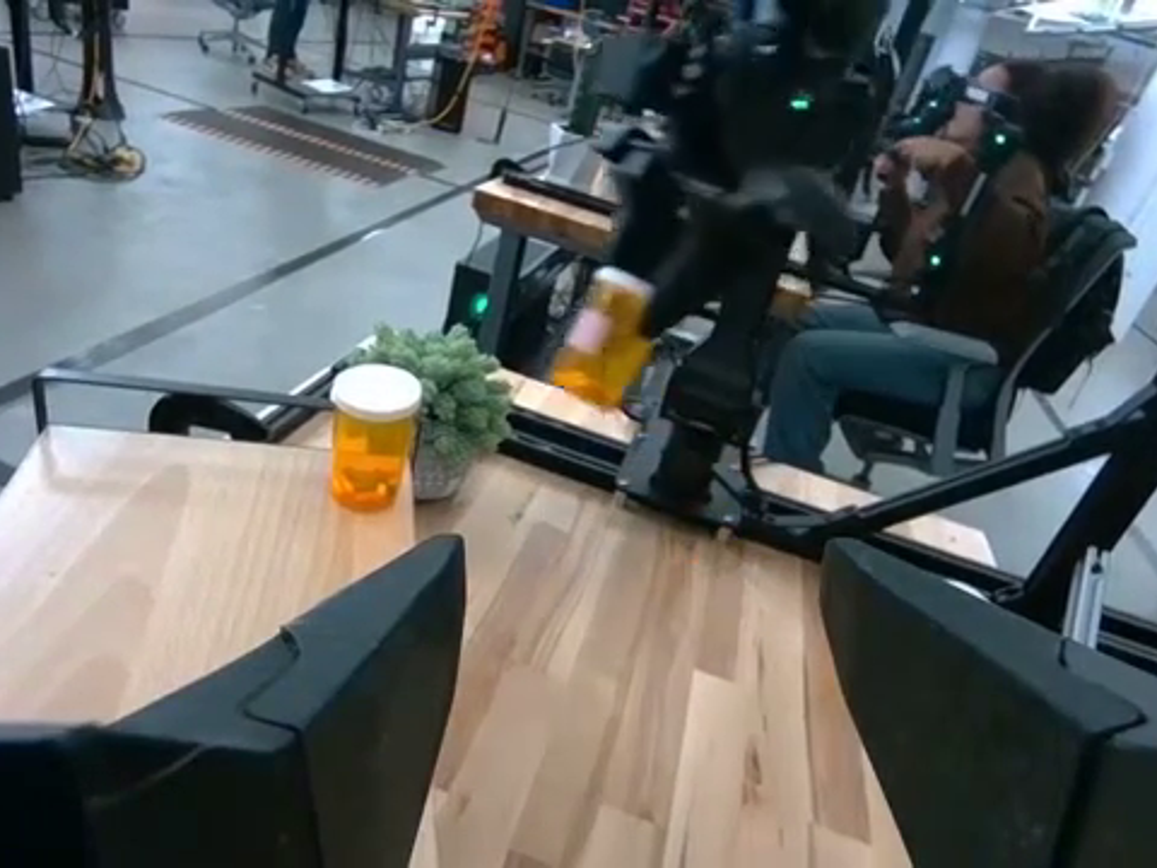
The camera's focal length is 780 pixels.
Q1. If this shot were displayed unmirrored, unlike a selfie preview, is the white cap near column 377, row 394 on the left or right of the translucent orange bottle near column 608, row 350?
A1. Left

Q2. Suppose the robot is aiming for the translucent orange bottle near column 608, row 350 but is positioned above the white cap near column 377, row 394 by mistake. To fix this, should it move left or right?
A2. Right

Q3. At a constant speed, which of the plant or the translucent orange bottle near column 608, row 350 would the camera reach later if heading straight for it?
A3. The plant

